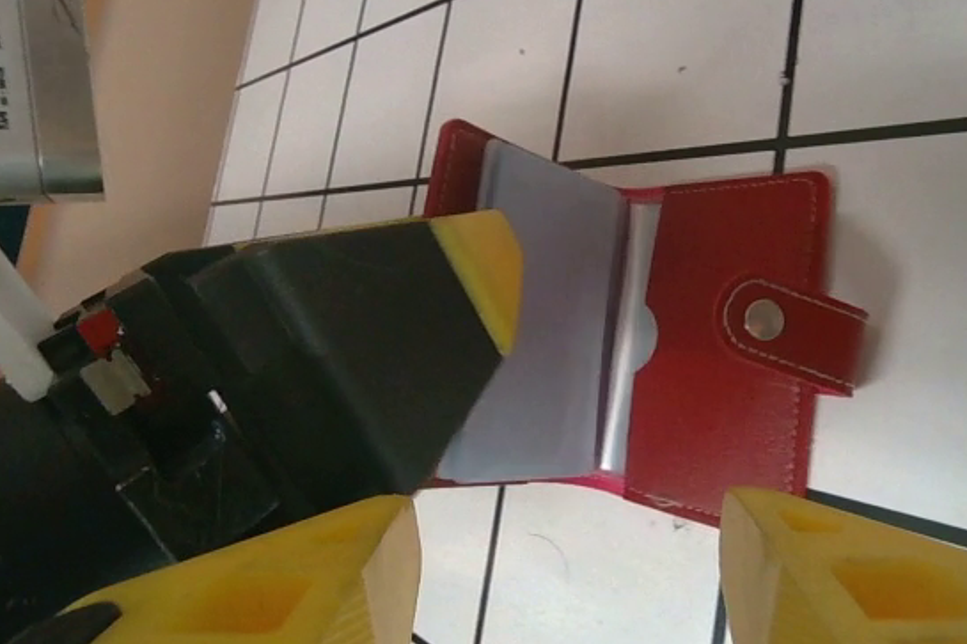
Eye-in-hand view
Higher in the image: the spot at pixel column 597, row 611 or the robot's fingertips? The robot's fingertips.
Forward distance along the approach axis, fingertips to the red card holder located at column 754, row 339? 74 mm.
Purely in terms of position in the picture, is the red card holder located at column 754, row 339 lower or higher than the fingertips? Higher.
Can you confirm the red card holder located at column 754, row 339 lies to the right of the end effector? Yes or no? Yes.
